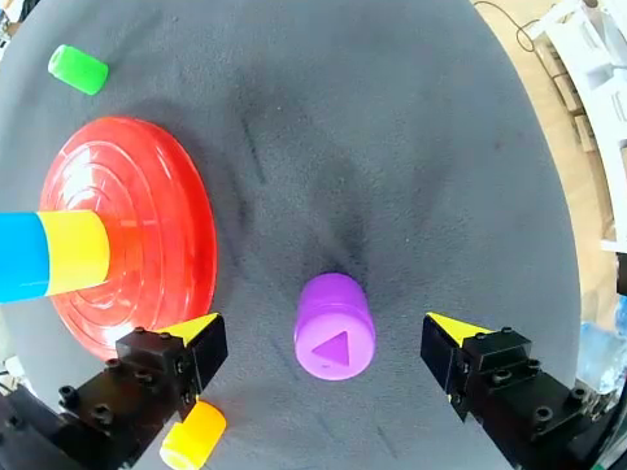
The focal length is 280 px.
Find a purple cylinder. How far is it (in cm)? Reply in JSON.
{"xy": [336, 329], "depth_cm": 9.2}
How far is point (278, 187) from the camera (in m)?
0.14
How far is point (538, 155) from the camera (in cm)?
13.9
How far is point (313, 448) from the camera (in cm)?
14.7
